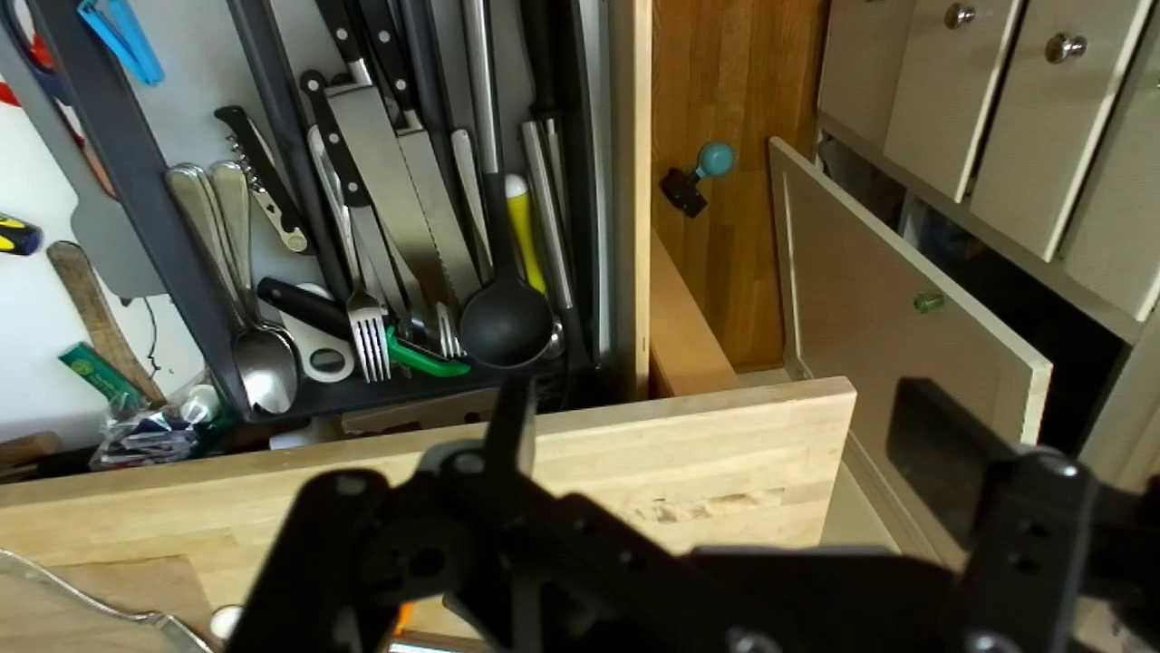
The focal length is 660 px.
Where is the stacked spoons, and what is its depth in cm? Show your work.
Location: (265, 366)
Edges: (202, 169), (290, 407)
Span in the image = √((290 − 202)² + (407 − 169)²) = 254 px
Real span ≈ 21.7 cm
Distance = focal length × real span / span in the image = 660 × 21.7 / 254 = 56.4 cm
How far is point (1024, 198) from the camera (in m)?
0.81
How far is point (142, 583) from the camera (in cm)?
49.4
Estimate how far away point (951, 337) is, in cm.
83.6
